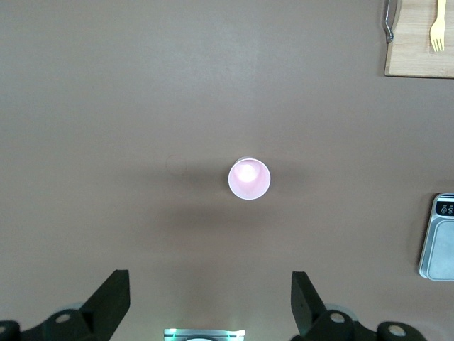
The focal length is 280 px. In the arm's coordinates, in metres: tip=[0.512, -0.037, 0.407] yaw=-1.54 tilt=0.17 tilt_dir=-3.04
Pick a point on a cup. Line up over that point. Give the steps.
Cup: at (249, 177)
Where the gripper would land: (221, 152)
Offset right in the image ≈ 0.054 m
Offset up in the image ≈ -0.052 m
Image right, in the arm's axes = (cos(yaw), sin(yaw)) = (cos(-1.54), sin(-1.54)) = (0.031, -1.000)
Image up, in the arm's axes = (-sin(yaw), cos(yaw)) = (1.000, 0.031)
Move = offset right * image right + offset up * image up = 0.054 * (0.031, -1.000) + (-0.052) * (1.000, 0.031) = (-0.050, -0.056) m
New position = tip + move = (0.512, -0.037) + (-0.050, -0.056) = (0.462, -0.093) m
Distance to move = sqrt((-0.050)^2 + (-0.056)^2) = 0.075 m
Lined up before the move (within 0.02 m)? 0.075 >= 0.02, so no
